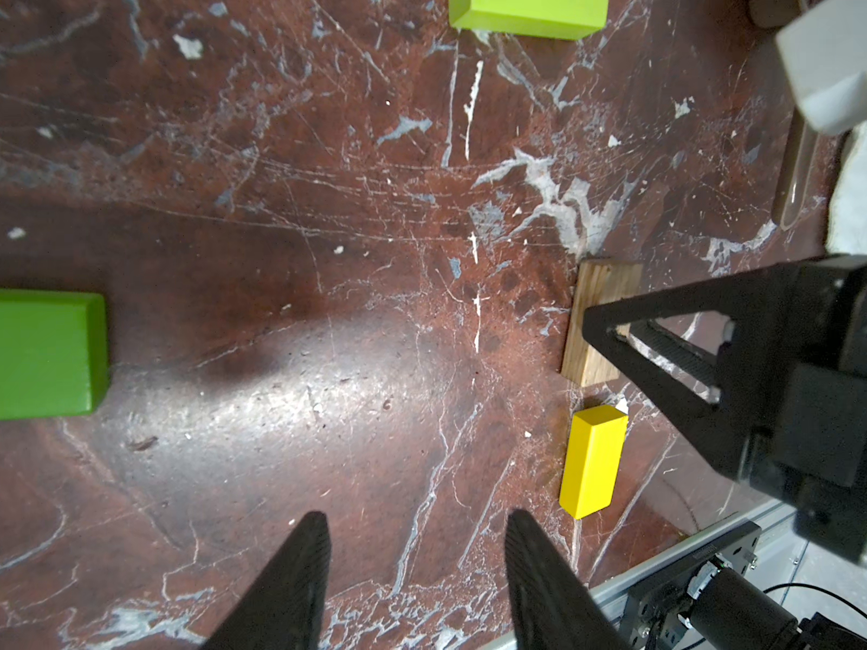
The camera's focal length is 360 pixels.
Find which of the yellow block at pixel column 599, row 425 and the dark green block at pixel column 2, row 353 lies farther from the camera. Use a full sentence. Of the yellow block at pixel column 599, row 425 and the dark green block at pixel column 2, row 353, the one with the larger depth is the yellow block.
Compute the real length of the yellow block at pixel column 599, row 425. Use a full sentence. Lengthwise, the yellow block at pixel column 599, row 425 comes in at around 6.5 centimetres.
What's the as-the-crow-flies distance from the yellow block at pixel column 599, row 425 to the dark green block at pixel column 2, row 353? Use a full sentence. distance from the yellow block at pixel column 599, row 425 to the dark green block at pixel column 2, row 353 is roughly 23.7 centimetres
